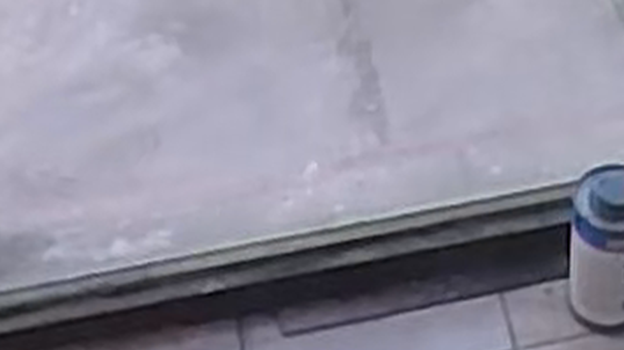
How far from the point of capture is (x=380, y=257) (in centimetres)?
157.4

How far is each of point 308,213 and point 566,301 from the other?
323mm

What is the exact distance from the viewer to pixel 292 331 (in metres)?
1.565

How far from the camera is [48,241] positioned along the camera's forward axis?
168.5 cm

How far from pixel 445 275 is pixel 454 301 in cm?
3.4

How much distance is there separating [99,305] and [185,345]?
12.1 centimetres

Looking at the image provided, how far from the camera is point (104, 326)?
1598 millimetres

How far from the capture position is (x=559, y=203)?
155.6cm

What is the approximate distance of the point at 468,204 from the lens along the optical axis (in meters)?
1.546

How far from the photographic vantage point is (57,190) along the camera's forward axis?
2.697 meters

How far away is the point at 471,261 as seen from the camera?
5.110 ft

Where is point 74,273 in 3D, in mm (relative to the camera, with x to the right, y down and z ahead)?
(-290, 121, 1639)

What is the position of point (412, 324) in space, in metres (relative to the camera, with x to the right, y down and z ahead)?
(0.118, 0.176, 1.539)

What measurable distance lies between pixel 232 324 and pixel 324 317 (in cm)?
11.0

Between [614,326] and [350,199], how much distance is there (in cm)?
38.9

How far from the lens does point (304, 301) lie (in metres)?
1.571

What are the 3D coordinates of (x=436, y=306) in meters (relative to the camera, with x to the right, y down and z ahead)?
(0.148, 0.156, 1.546)

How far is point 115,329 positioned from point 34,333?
9.6 cm
